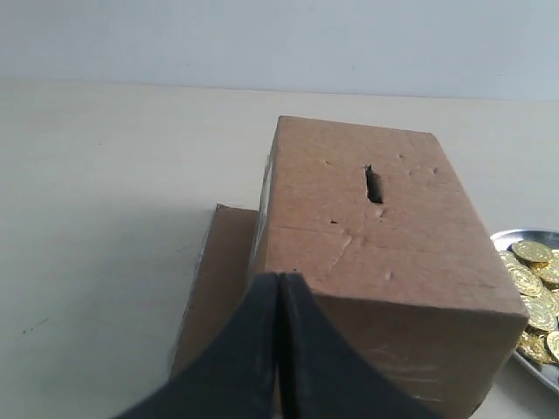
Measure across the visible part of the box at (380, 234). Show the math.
Actual span ≈ 19.2 cm
Opposite edges: (271, 150), (517, 339)
Span in the image = √((517 − 271)² + (339 − 150)²) = 310 px
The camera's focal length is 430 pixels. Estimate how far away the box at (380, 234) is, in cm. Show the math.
Depth = focal length × actual span / span in the image = 430 × 19.2 / 310 = 26.6 cm
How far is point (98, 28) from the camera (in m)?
0.612
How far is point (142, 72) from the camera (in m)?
0.656
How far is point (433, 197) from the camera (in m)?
0.286
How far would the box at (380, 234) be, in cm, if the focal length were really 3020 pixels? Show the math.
Depth = focal length × actual span / span in the image = 3020 × 19.2 / 310 = 187.0 cm
